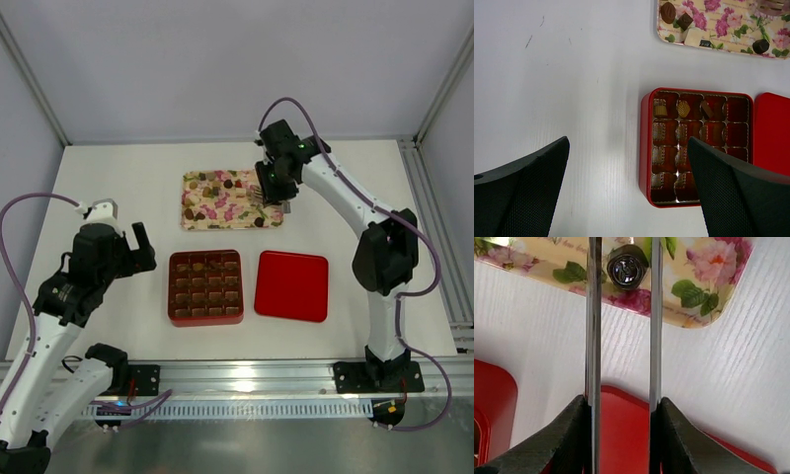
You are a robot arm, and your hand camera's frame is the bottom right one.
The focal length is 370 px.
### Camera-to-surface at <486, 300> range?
27.2 cm

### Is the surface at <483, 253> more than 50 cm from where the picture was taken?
no

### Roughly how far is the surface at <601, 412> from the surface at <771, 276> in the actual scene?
16.3 cm

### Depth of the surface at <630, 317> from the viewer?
26.6 cm

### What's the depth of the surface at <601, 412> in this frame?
29.7 cm

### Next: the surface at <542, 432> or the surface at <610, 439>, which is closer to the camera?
the surface at <542, 432>

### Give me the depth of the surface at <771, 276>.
24.3 cm

